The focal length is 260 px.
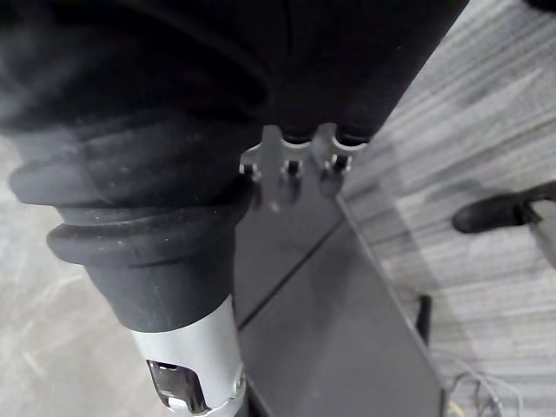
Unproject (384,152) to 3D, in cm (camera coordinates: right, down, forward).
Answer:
(24.7, -14.3, 56.4)

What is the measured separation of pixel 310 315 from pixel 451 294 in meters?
0.504

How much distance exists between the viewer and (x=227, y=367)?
74 millimetres

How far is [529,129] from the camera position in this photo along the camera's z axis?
0.430 metres

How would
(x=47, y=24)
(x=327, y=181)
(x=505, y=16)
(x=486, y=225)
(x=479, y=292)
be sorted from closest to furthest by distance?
(x=47, y=24) → (x=327, y=181) → (x=505, y=16) → (x=486, y=225) → (x=479, y=292)

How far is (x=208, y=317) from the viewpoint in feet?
0.213

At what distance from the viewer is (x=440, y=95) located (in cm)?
47.6

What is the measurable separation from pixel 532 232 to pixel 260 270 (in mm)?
468

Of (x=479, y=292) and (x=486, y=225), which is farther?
(x=479, y=292)

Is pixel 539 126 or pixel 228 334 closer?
pixel 228 334

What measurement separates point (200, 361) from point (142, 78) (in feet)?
0.211

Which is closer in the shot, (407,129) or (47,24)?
(47,24)

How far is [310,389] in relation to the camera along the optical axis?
0.259 m

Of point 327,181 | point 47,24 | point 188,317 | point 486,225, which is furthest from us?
point 486,225

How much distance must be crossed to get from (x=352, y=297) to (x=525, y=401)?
67.5cm

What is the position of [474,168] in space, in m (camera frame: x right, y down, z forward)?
(0.389, -0.096, 0.493)

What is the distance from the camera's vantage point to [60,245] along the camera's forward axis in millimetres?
49

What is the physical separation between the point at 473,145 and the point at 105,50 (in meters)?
0.609

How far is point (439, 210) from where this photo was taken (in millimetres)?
555

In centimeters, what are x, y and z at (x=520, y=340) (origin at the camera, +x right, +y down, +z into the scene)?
(56.6, 27.6, 57.5)

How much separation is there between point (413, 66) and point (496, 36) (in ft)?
1.757

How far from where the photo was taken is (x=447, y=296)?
2.039 ft

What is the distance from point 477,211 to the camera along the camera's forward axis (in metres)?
0.515
